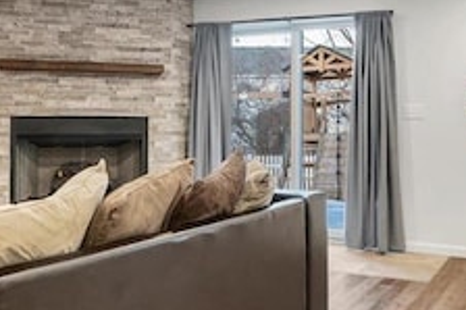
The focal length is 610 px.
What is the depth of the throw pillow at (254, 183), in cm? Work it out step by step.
Edges: (256, 159), (242, 213)
True size ≈ 26.1 cm
Apparent size = √((256 - 242)² + (213 - 159)²) = 56 px
Distance = focal length × true size / apparent size = 610 × 26.1 / 56 = 284.3 cm
